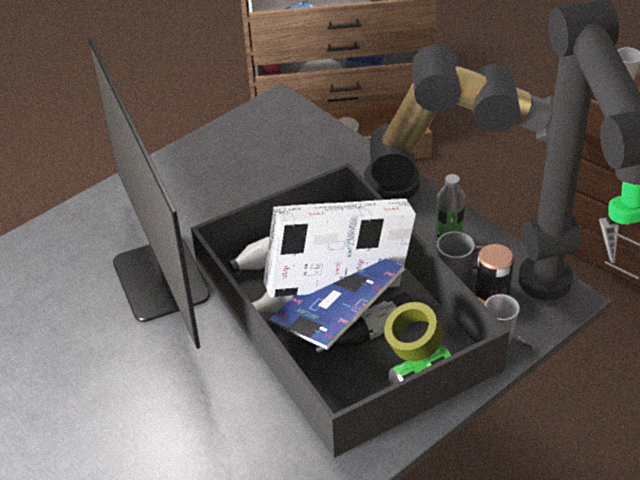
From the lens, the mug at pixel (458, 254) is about 2.4 m away.
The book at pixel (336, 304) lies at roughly 2.2 m from the camera.
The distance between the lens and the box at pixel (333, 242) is 2.2 m.
